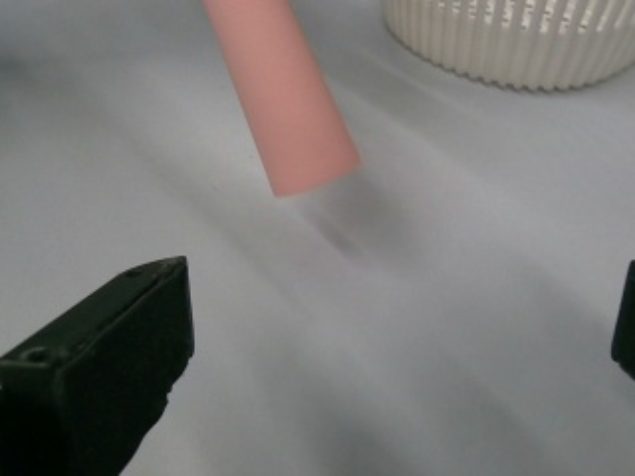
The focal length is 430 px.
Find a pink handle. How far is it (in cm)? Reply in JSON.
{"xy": [298, 131], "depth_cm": 12.5}
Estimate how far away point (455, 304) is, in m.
0.143
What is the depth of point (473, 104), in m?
0.202
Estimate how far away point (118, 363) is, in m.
0.063
